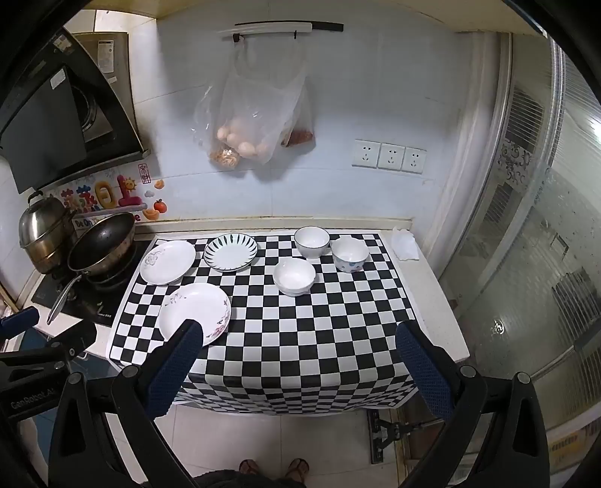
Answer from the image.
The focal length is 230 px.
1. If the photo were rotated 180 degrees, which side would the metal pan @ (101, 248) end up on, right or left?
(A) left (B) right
B
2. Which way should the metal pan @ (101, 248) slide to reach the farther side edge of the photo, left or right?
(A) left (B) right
B
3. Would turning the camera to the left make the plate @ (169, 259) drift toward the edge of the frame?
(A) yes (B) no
B
